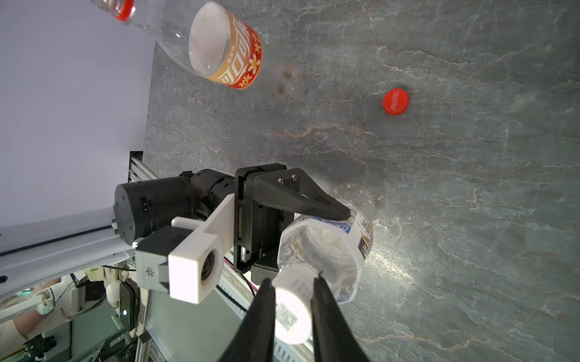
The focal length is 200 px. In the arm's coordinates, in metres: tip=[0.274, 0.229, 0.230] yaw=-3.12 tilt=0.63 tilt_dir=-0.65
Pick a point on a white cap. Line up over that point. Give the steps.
White cap: pixel (293, 283)
Where the gripper would land: (301, 281)
Error right in the image ≈ -0.002 m
Error up in the image ≈ 0.002 m
Image right, in the arm's axes = (cos(yaw), sin(yaw)) = (cos(-3.12), sin(-3.12)) = (-1.000, -0.022)
Image up, in the arm's axes = (-sin(yaw), cos(yaw)) = (0.022, -1.000)
Move = error right * image right + error up * image up = -0.002 * (-1.000, -0.022) + 0.002 * (0.022, -1.000) = (0.002, -0.002) m
Goal = tip + move = (0.274, 0.229) + (0.002, -0.002) = (0.276, 0.227) m
Distance to move = sqrt(0.002^2 + (-0.002)^2) = 0.003 m
Lined up before the move (within 0.02 m)? 0.003 < 0.02, so yes
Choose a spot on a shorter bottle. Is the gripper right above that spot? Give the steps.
Shorter bottle: pixel (341, 249)
Where the gripper would land: (301, 281)
Error right in the image ≈ 0.007 m
Error up in the image ≈ 0.001 m
Image right, in the arm's axes = (cos(yaw), sin(yaw)) = (cos(-3.12), sin(-3.12)) = (-1.000, -0.022)
Image up, in the arm's axes = (-sin(yaw), cos(yaw)) = (0.022, -1.000)
Move = error right * image right + error up * image up = 0.007 * (-1.000, -0.022) + 0.001 * (0.022, -1.000) = (-0.007, -0.001) m
Goal = tip + move = (0.274, 0.229) + (-0.007, -0.001) = (0.267, 0.228) m
Distance to move = sqrt((-0.007)^2 + (-0.001)^2) = 0.007 m
Lined up (within 0.02 m)? 0.007 < 0.02, so yes
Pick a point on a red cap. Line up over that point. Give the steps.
Red cap: pixel (395, 101)
Where the gripper would land: (301, 281)
Error right in the image ≈ 0.027 m
Error up in the image ≈ 0.123 m
Image right, in the arm's axes = (cos(yaw), sin(yaw)) = (cos(-3.12), sin(-3.12)) = (-1.000, -0.022)
Image up, in the arm's axes = (-sin(yaw), cos(yaw)) = (0.022, -1.000)
Move = error right * image right + error up * image up = 0.027 * (-1.000, -0.022) + 0.123 * (0.022, -1.000) = (-0.024, -0.124) m
Goal = tip + move = (0.274, 0.229) + (-0.024, -0.124) = (0.250, 0.105) m
Distance to move = sqrt((-0.024)^2 + (-0.124)^2) = 0.126 m
Lined up before the move (within 0.02 m)? 0.126 >= 0.02, so no
